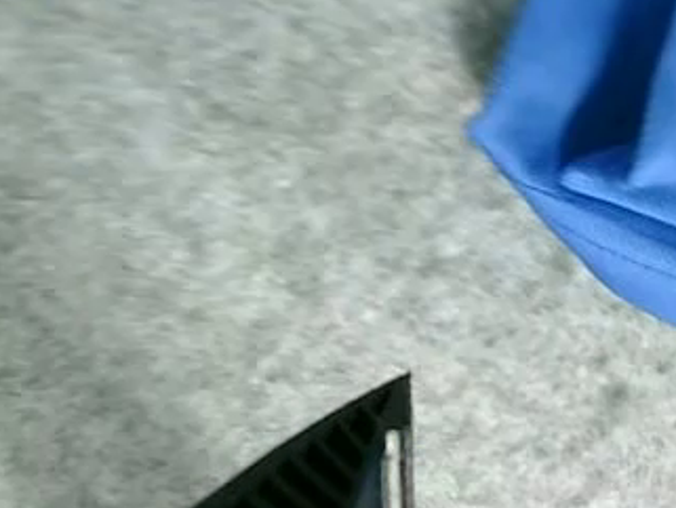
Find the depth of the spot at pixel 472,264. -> Around 19.3 cm
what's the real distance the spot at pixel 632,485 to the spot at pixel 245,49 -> Around 12.7 cm
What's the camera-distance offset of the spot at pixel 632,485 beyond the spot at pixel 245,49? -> Around 3.2 cm
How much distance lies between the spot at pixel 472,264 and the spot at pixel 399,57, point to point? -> Around 4.5 cm
